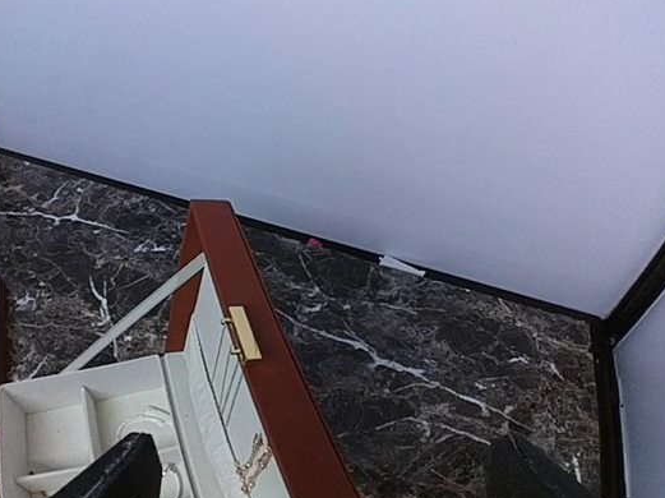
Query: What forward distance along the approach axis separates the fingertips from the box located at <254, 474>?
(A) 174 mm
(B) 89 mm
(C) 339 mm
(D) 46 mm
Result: B
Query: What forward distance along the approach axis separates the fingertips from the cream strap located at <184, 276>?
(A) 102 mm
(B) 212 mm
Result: B
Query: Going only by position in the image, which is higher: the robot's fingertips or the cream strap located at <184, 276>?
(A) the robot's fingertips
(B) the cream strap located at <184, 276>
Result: B
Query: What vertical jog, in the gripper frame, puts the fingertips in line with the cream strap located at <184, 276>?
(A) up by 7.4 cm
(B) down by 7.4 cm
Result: B
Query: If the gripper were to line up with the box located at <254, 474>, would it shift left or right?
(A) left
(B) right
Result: A
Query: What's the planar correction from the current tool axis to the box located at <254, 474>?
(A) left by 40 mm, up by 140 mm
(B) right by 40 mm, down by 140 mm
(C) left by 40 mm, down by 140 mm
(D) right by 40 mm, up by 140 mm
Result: C
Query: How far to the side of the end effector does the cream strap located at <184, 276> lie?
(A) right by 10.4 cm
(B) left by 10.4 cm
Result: B
